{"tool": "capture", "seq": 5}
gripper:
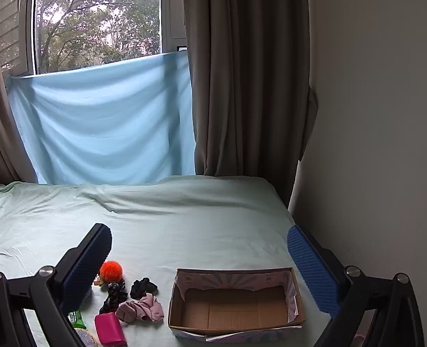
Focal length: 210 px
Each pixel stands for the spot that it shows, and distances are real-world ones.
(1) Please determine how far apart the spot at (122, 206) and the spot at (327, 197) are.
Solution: 32.1 in
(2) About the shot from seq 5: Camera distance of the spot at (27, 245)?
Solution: 21.3 in
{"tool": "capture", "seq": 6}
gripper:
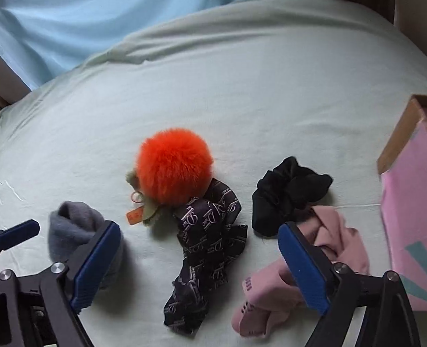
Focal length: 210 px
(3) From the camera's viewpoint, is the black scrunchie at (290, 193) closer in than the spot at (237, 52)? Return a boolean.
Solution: true
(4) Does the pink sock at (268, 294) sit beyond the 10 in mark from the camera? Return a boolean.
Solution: false
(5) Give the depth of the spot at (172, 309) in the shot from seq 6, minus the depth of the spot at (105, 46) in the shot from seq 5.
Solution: -28.2 in
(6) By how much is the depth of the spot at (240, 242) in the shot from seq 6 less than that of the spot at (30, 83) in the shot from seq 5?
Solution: 23.7 in
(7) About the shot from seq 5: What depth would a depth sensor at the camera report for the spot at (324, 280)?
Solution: 3.0 in
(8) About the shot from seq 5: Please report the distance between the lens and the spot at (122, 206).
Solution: 30.7 in
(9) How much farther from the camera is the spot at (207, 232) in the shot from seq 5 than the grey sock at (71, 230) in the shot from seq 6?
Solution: 22.4 in
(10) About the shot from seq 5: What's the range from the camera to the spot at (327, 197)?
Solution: 29.1 in
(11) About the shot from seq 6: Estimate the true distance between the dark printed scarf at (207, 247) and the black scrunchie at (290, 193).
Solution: 3.1 in
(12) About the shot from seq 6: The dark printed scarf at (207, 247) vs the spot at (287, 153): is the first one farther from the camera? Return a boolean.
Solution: false
